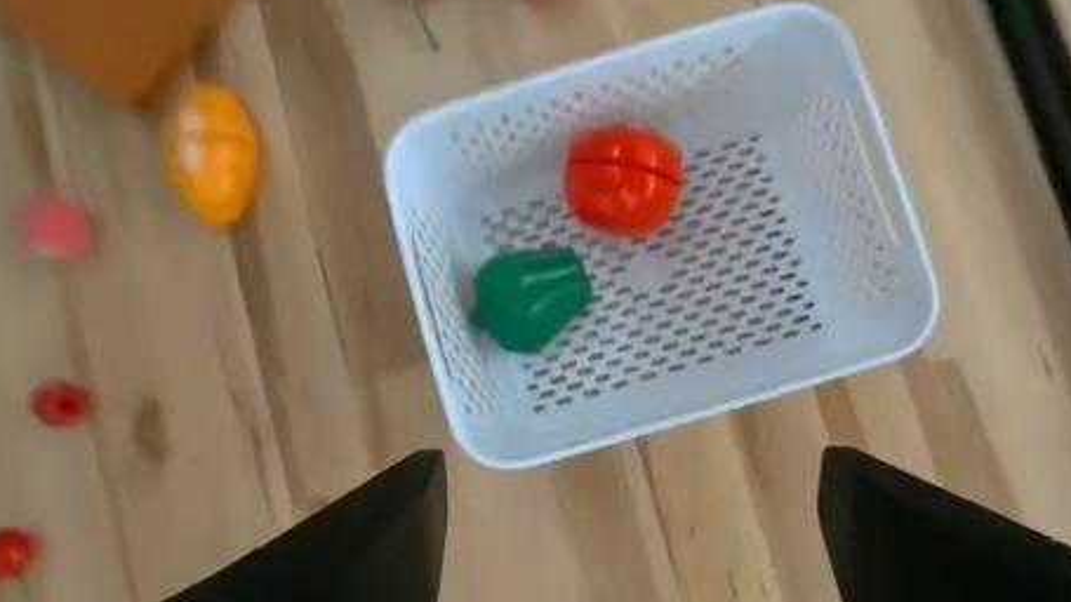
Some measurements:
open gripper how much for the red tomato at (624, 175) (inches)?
2.1 in
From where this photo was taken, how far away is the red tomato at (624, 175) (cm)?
33.6 cm
